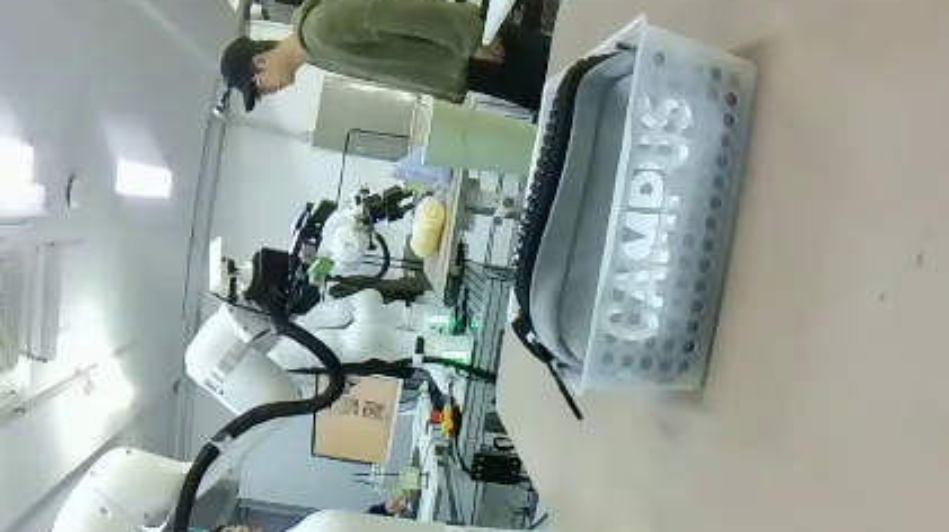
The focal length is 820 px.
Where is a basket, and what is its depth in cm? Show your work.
Location: (675, 219)
Endpoints: (597, 389), (665, 30)
Size in pixels = √((665 − 597)² + (389 − 30)²) = 365 px
Real size ≈ 20.5 cm
Distance from the camera = focal length × real size ÷ size in pixels = 820 × 20.5 ÷ 365 = 46.1 cm
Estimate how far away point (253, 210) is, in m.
5.648
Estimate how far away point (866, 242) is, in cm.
35.0
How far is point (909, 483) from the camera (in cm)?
30.2
